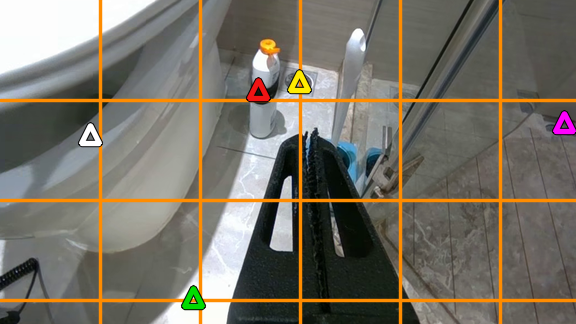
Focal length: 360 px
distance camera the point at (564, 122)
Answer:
92.5 centimetres.
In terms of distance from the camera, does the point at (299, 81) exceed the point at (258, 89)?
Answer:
Yes.
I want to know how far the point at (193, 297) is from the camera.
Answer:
58.7 centimetres.
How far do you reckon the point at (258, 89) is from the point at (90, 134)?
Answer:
38.4 centimetres.
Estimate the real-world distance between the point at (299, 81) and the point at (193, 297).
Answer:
57.7 centimetres.
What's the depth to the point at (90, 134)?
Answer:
32.5 centimetres.
